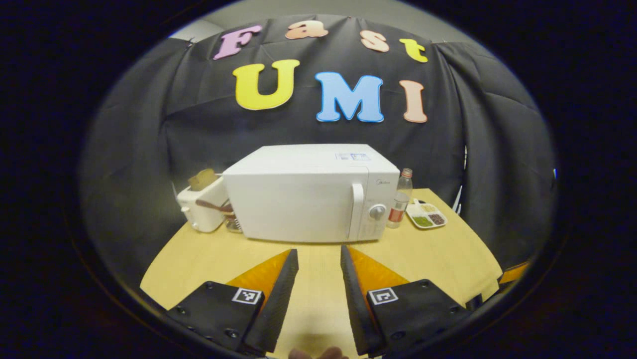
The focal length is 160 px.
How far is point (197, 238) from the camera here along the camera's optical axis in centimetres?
41.8

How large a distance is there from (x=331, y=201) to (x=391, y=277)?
290mm

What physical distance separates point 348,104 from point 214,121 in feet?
2.340

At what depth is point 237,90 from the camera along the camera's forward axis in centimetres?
60.6

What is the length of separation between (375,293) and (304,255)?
15.35 inches

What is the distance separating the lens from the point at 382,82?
0.660 metres

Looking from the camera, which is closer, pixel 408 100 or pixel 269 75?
pixel 269 75

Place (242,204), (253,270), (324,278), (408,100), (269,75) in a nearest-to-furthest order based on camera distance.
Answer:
(253,270), (324,278), (242,204), (269,75), (408,100)

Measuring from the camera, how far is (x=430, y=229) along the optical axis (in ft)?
1.517

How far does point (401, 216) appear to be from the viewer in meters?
0.475

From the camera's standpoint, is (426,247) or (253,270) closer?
(253,270)

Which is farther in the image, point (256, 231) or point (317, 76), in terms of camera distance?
point (317, 76)

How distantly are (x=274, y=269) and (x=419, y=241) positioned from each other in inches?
20.05

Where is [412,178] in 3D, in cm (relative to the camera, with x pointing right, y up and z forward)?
(59.9, 2.5, 89.6)

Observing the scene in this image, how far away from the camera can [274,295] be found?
6.8 centimetres

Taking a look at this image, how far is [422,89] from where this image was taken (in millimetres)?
663

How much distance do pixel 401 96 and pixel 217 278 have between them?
3.968 ft

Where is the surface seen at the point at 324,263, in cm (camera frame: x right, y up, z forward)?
(1.5, -24.9, 38.1)

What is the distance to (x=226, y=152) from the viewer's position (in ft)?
2.406

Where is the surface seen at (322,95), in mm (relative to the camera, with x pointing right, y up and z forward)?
(18, 497, 693)

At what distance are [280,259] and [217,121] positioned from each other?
853mm

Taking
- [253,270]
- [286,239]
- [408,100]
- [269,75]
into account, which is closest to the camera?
[253,270]

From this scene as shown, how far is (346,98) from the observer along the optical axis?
27.84 inches
